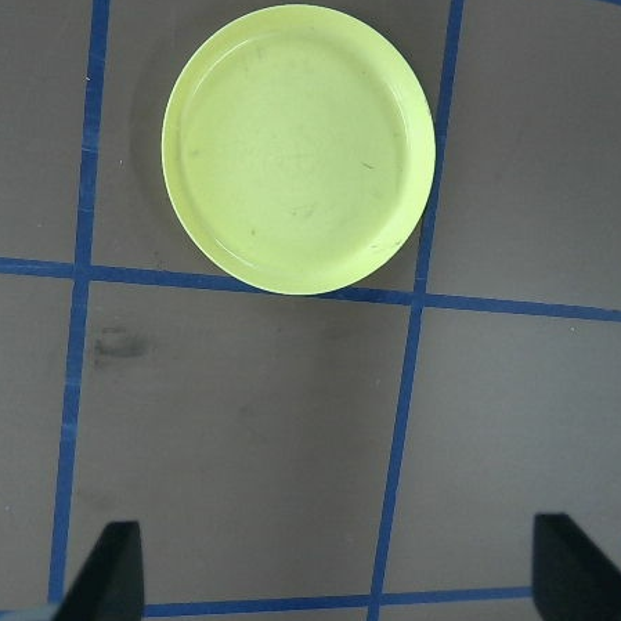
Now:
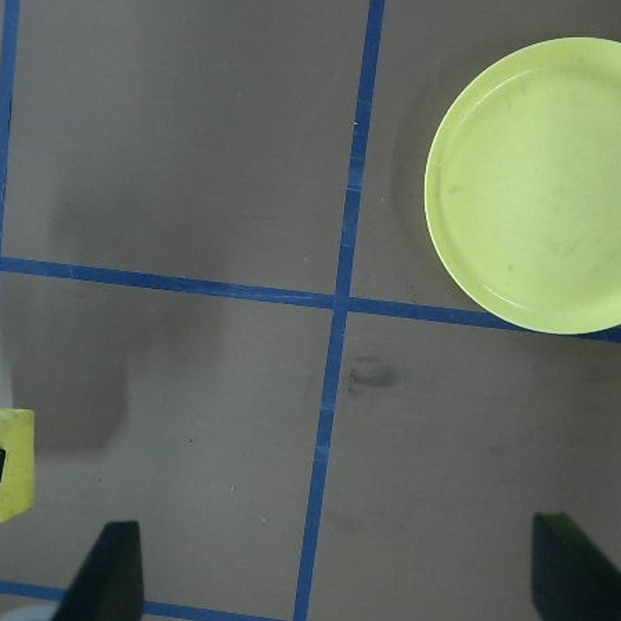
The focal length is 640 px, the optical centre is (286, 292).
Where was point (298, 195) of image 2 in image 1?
[26, 155]
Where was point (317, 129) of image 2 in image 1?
[44, 83]
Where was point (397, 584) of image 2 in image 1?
[156, 553]
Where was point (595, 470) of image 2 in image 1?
[337, 421]
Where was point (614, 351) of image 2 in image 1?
[351, 309]
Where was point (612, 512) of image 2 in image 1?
[353, 457]
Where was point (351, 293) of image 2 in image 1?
[93, 261]
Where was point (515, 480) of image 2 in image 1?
[266, 437]
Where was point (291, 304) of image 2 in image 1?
[25, 275]
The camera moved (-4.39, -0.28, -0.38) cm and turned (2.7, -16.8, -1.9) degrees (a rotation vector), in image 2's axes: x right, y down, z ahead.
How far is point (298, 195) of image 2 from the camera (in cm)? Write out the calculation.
In image 1: (26, 155)
Lens distortion: small
Without the rotation = (26, 155) rotated by (-2.7, 16.8, 1.9) degrees = (232, 190)
Shift in x = 232 - 298 = -66 px
Pixels from centre = 232 - 286 = -54 px
Depth = (focal length * move right - pixels from centre * move ahead) / shift = (640 * (-4.39) - (-54) * (-0.38)) / (-66) = (-2809.6 - 20.52) / (-66) = -2830.12 / (-66) = 42.9 cm
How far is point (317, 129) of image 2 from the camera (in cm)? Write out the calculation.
In image 1: (44, 83)
Lens distortion: small
Without the rotation = (44, 83) rotated by (-2.7, 16.8, 1.9) degrees = (250, 123)
Shift in x = 250 - 317 = -67 px
Pixels from centre = 250 - 286 = -36 px
Depth = (focal length * move right - pixels from centre * move ahead) / shift = (640 * (-4.39) - (-36) * (-0.38)) / (-67) = (-2809.6 - 13.68) / (-67) = -2823.28 / (-67) = 42.1 cm
